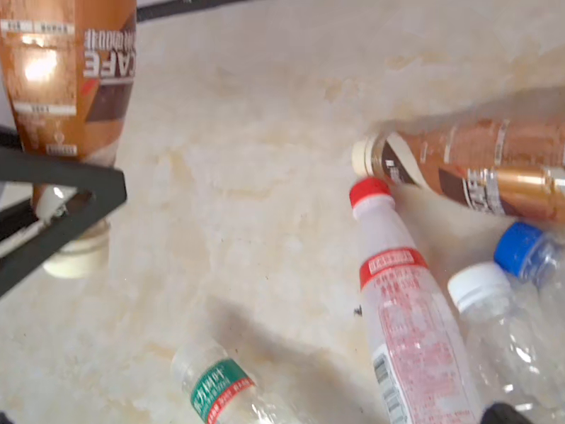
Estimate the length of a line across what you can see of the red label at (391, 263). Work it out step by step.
Real size ≈ 4.0 cm
Edge pixels: (360, 274), (421, 254)
Apparent size = √((421 − 360)² + (274 − 254)²) = 64 px
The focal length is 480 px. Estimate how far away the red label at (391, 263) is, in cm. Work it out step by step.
Distance = focal length × real size / apparent size = 480 × 4.0 / 64 = 30.0 cm
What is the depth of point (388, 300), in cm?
28.1
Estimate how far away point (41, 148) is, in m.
0.207
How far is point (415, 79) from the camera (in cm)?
39.1
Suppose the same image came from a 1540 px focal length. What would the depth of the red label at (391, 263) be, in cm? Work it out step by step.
Distance = focal length × real size / apparent size = 1540 × 4.0 / 64 = 96.2 cm
